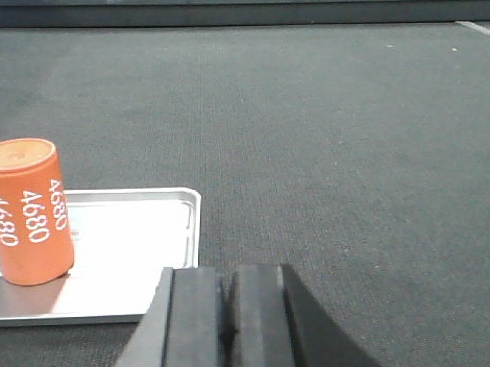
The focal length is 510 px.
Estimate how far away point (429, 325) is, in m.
0.29
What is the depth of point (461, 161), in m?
0.47
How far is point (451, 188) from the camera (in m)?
0.43
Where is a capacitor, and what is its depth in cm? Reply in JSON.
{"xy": [24, 212], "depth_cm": 29.9}
